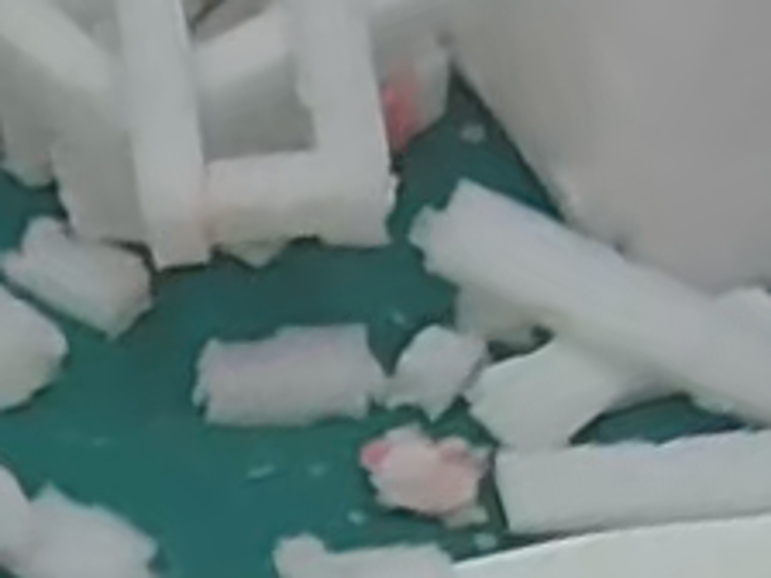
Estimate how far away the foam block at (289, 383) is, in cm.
68.9
